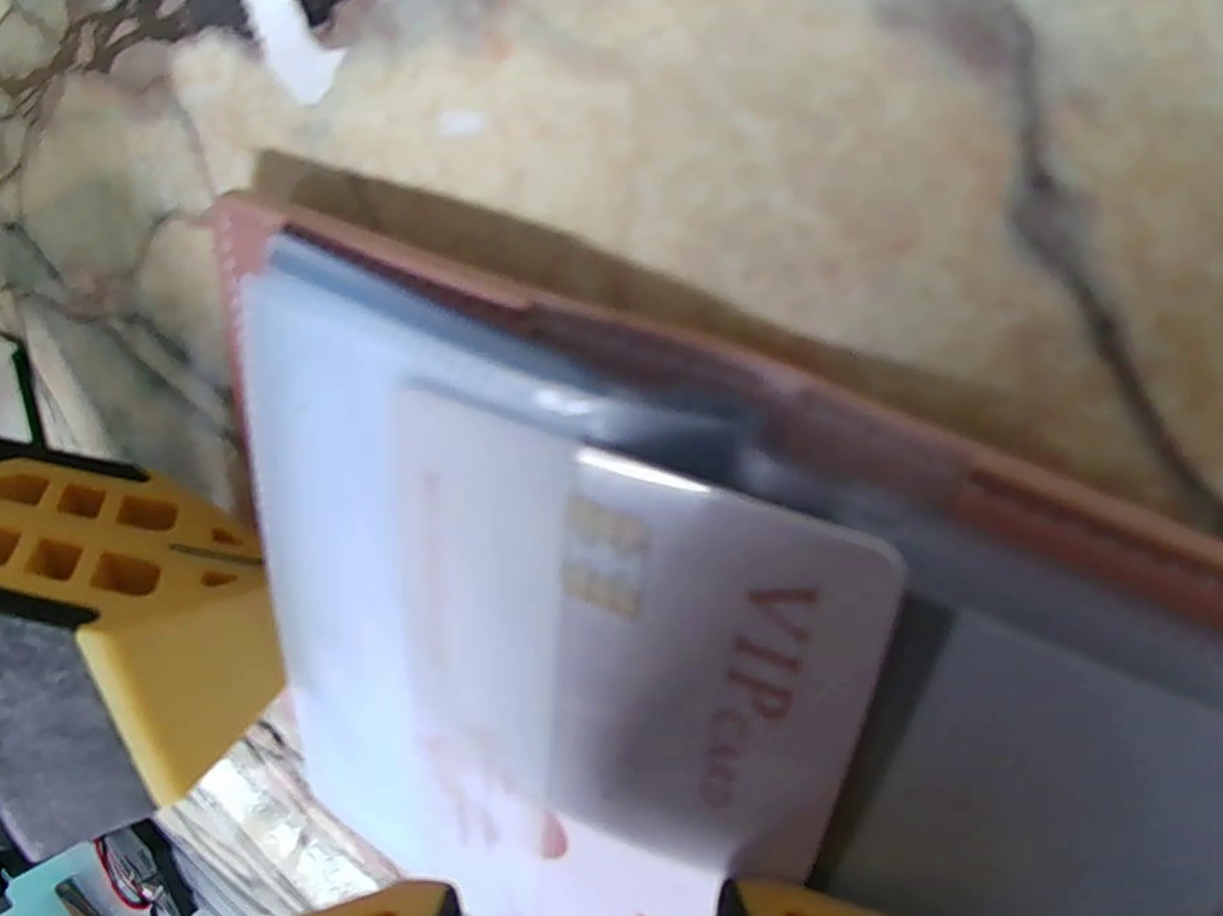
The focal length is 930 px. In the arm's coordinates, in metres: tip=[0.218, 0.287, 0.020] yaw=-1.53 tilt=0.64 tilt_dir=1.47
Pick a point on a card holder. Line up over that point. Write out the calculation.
Card holder: at (1010, 512)
Going straight down, the gripper lands at: (660, 806)
Offset right in the image ≈ 0.028 m
Offset up in the image ≈ 0.044 m
Image right, in the arm's axes = (cos(yaw), sin(yaw)) = (cos(-1.53), sin(-1.53)) = (0.041, -0.999)
Image up, in the arm's axes = (-sin(yaw), cos(yaw)) = (0.999, 0.041)
Move = offset right · image right + offset up · image up = 0.028 · (0.041, -0.999) + 0.044 · (0.999, 0.041) = (0.045, -0.026) m
Target = tip + move = (0.218, 0.287) + (0.045, -0.026) = (0.263, 0.261) m
Length of the move = √(0.045² + (-0.026)²) = 0.052 m
Lined up before the move (within 0.02 m)? 0.052 ≥ 0.02, so no
